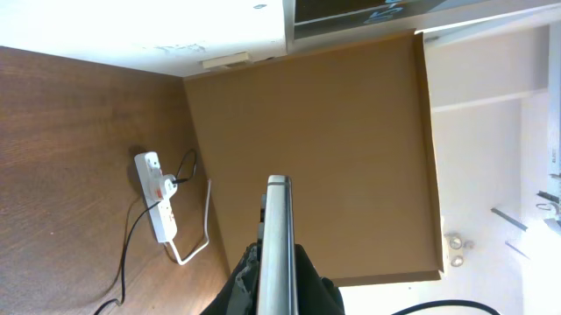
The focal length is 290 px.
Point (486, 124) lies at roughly 2.389 m from the camera.
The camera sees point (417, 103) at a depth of 0.920 m.
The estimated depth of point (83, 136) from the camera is 0.473 m.
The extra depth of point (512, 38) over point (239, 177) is 0.908 m.
